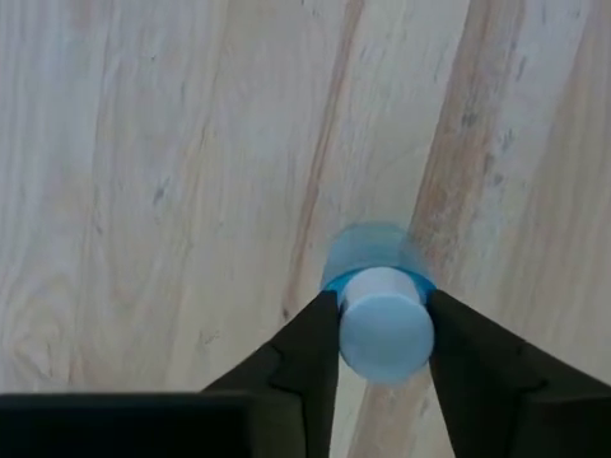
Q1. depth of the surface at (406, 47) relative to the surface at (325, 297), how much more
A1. Around 6.1cm deeper.

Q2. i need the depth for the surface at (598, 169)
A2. Around 16.3cm.

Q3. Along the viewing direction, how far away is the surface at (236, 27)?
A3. It's 16.6cm away.

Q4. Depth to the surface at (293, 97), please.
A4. 17.0cm from the camera.

